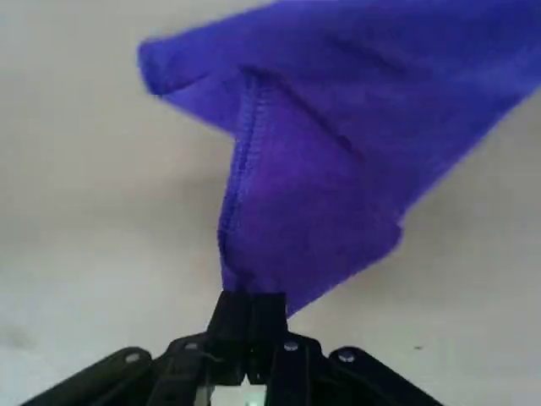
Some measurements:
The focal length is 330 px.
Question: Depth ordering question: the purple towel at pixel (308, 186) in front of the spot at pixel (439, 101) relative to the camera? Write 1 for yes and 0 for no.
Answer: 0

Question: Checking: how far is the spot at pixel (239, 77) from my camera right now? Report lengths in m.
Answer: 0.21 m

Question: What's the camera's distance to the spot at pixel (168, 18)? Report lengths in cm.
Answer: 19 cm

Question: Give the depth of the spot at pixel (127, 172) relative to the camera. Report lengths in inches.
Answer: 10 in

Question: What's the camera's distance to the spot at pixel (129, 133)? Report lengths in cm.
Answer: 24 cm

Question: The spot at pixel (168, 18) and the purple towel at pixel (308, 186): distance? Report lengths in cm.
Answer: 14 cm

